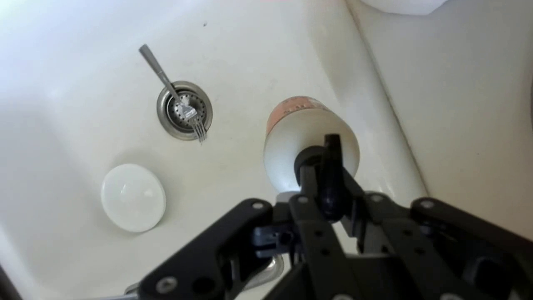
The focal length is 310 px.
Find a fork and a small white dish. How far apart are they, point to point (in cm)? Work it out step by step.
Fork: at (189, 113), depth ≈ 58.6 cm
Small white dish: at (132, 193), depth ≈ 60.2 cm
Gap across the image ≈ 19.5 cm
Depth gap = 60.2 - 58.6 = 1.6 cm
Total distance = sqrt(gap across the image^2 + depth gap^2) = sqrt(19.5^2 + 1.6^2) = 19.6 cm
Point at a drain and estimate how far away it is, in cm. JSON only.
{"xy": [176, 126], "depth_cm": 59.9}
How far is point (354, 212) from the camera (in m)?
0.139
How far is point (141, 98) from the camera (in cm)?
59.6
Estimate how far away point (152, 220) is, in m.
0.594
